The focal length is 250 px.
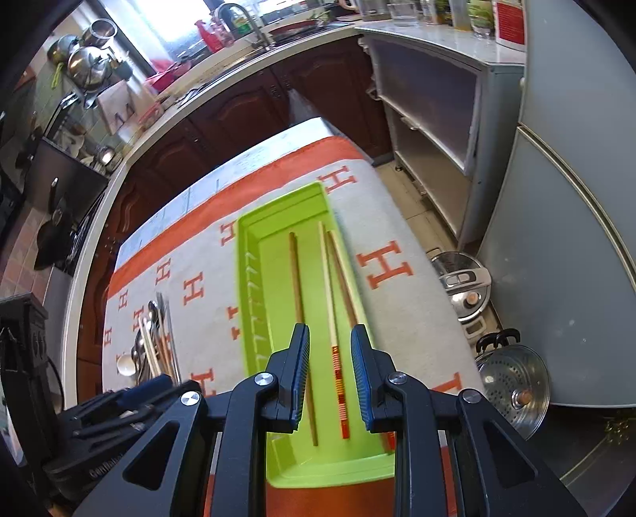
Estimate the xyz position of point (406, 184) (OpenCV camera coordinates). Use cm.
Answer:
(37.0, -42.2, 107.0)

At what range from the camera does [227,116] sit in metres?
0.752

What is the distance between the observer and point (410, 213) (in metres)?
1.006

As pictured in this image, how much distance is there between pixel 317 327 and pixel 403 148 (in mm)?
984

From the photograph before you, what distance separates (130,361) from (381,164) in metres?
1.289

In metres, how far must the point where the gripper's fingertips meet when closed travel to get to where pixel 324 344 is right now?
0.108

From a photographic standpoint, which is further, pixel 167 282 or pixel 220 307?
pixel 167 282

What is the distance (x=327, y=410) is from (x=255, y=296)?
142 mm

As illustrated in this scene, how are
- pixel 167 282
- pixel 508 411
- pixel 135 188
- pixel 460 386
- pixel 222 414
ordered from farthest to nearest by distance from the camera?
pixel 135 188
pixel 508 411
pixel 167 282
pixel 460 386
pixel 222 414

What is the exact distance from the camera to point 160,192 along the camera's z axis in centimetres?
91.0

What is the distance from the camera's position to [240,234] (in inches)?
10.99

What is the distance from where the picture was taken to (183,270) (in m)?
0.355

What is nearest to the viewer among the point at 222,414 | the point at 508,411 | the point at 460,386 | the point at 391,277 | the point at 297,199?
the point at 222,414

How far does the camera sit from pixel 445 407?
0.220ft

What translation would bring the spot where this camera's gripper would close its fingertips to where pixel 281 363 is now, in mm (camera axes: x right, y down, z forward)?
(-19, -1, -40)

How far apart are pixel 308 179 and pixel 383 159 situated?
970mm

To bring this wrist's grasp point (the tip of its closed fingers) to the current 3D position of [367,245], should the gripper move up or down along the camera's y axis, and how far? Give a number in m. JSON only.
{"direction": "up", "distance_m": 0.067}

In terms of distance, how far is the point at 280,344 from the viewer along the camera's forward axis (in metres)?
0.247

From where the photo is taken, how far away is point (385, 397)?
0.244 feet

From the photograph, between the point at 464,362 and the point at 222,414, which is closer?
the point at 222,414

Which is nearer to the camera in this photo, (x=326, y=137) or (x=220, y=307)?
(x=220, y=307)

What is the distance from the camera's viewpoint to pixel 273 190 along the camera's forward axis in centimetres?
35.6

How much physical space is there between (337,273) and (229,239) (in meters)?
0.187

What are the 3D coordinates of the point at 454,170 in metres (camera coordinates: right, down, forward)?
(0.369, -0.304, 0.606)

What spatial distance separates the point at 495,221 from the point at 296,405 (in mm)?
668

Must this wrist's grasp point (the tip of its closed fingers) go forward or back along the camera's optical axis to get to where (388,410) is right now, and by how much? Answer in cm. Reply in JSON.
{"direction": "back", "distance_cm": 6.0}

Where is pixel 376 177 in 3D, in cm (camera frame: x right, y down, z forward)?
(6.7, -13.5, 32.1)
